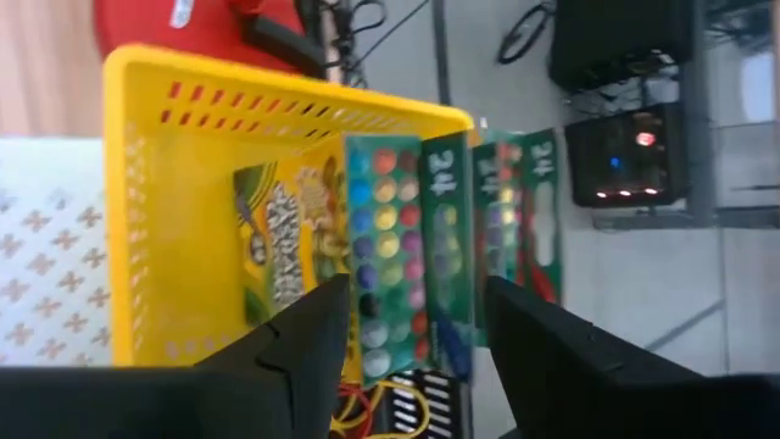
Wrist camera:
Input: gripper to the yellow plastic basket near (160, 183): go left or go right?
Output: Left
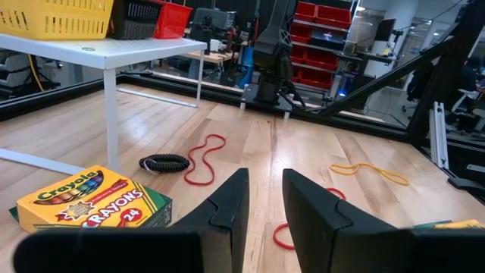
Input: gripper to the yellow-and-green printed cardboard crayon box near (90, 201): go left or go right?
Output: Left
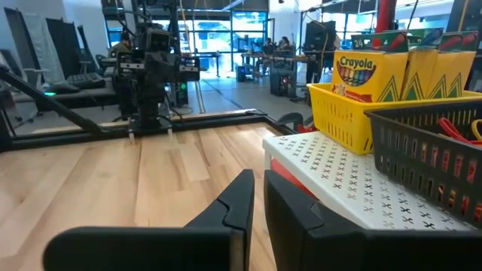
Input: gripper to the black bin near (429, 162): go left or go right?
Output: Right
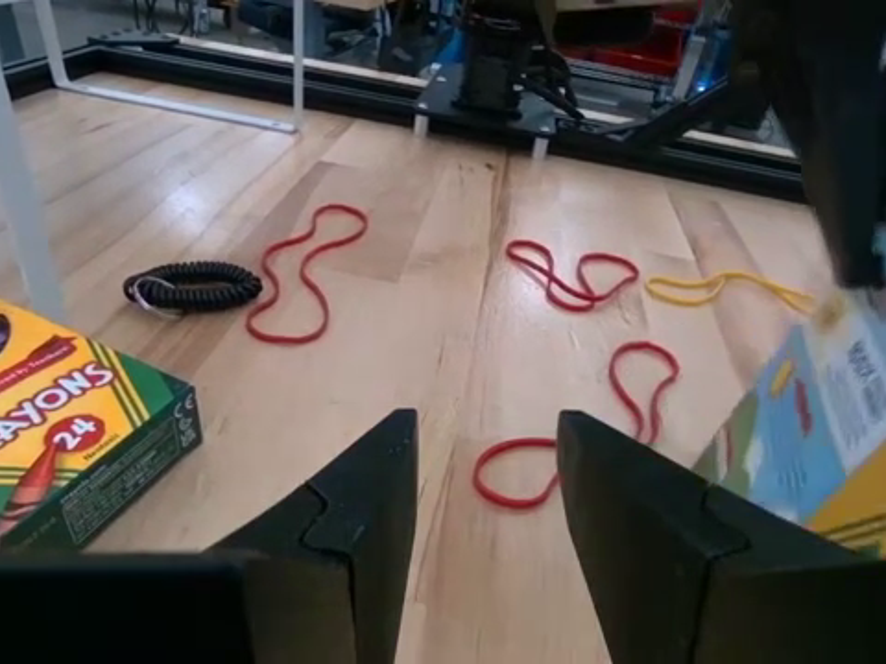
Input: gripper to the held box near (875, 434): go left or go right?
Output: Right
